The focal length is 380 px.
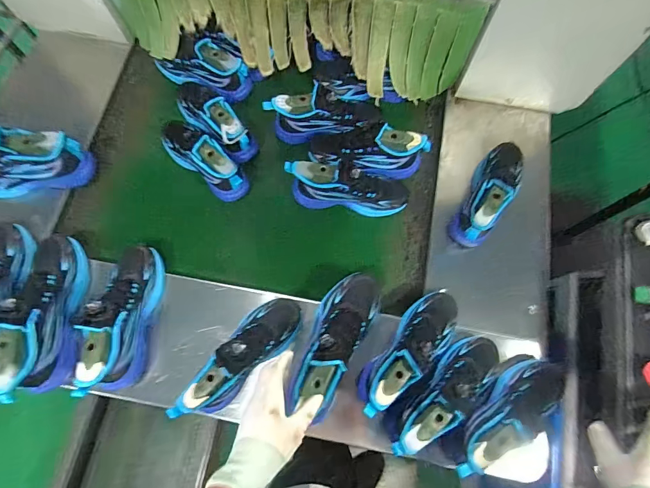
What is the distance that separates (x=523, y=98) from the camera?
0.856 m

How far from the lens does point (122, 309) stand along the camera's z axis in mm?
646

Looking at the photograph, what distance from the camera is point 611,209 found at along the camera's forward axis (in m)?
1.175

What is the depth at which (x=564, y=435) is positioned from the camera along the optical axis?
2.524ft

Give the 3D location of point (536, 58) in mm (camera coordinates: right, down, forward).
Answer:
(452, -397, 807)

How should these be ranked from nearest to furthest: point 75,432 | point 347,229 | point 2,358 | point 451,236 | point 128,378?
point 2,358
point 128,378
point 451,236
point 347,229
point 75,432

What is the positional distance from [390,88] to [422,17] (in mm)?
162

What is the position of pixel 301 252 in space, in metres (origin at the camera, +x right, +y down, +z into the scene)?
(-0.059, 0.020, 0.957)

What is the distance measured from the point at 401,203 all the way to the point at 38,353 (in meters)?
0.721

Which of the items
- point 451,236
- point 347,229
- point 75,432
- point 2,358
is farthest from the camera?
point 75,432

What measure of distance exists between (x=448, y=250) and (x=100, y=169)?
83.2cm

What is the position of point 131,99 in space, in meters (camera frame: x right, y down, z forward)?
(-0.475, -0.357, 0.930)

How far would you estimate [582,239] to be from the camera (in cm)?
126.0

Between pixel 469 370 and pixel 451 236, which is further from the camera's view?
pixel 451 236

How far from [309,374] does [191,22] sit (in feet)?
2.573

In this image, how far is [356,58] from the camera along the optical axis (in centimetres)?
80.9

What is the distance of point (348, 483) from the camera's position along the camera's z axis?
1169 mm

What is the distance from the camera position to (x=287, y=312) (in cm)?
69.6

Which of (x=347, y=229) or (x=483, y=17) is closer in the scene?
(x=483, y=17)

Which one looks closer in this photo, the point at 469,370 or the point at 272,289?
the point at 469,370

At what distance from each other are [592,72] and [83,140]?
1093 mm

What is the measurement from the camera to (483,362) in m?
0.664

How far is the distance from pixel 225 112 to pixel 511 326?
73.9cm
